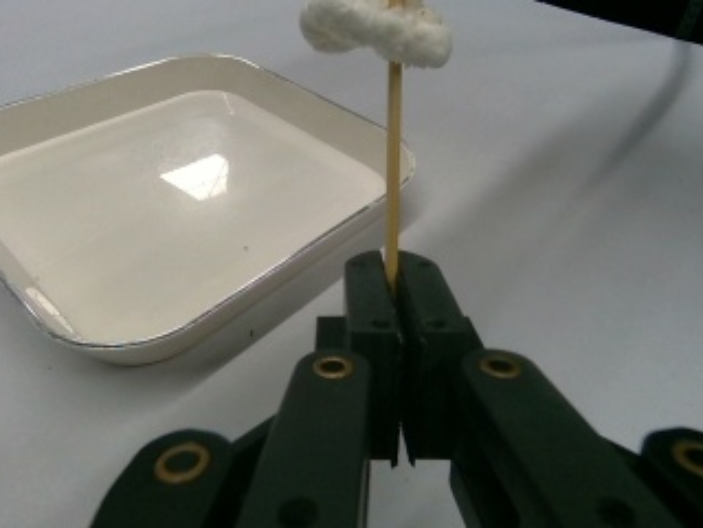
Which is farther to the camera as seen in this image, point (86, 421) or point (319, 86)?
point (319, 86)

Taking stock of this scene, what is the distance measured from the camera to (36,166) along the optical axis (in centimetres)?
19.6

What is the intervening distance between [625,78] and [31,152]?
1.157ft

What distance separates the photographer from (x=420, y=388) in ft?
0.237

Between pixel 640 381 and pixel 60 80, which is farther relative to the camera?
pixel 60 80

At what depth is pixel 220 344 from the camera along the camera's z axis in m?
0.145

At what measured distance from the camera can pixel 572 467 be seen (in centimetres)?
5.0

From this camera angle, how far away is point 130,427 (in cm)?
12.4

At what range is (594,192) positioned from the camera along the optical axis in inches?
8.76

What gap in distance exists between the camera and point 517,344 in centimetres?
15.6

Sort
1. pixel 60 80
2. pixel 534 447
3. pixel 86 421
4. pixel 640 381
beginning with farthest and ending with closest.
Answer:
1. pixel 60 80
2. pixel 640 381
3. pixel 86 421
4. pixel 534 447

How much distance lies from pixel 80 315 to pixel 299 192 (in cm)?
9.4

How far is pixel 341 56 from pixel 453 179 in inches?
5.65

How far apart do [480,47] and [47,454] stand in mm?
348

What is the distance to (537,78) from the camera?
0.312 meters

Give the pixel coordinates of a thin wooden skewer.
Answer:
(394, 166)

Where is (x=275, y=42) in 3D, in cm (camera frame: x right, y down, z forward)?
(-5.1, -14.8, 31.8)

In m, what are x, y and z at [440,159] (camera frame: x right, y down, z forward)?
(0.043, -0.050, 0.231)
